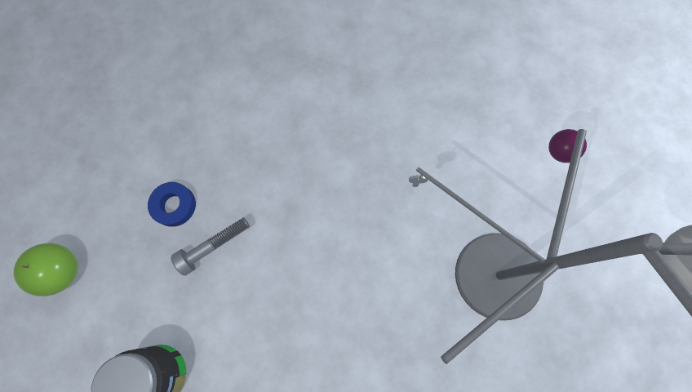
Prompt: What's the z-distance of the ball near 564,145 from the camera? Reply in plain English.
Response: I'd estimate 19.9 inches.

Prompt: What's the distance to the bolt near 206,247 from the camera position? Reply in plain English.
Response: It's roughly 24.3 inches from the lens.

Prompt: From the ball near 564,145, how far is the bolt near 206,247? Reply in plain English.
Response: My estimate is 20.2 inches.

